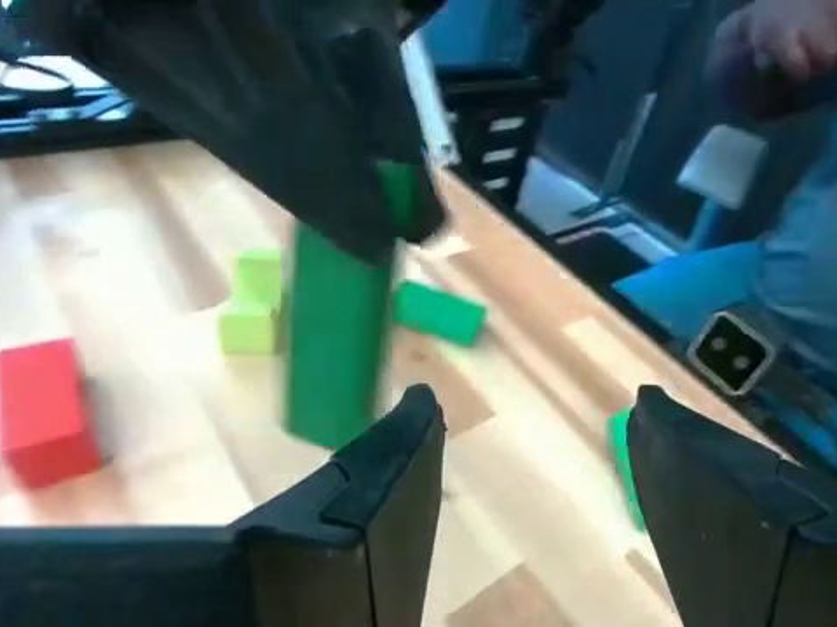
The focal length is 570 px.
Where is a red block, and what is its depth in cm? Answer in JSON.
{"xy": [46, 404], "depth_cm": 24.0}
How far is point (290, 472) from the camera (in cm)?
27.2
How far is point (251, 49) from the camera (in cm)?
10.8
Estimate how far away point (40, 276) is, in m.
0.332
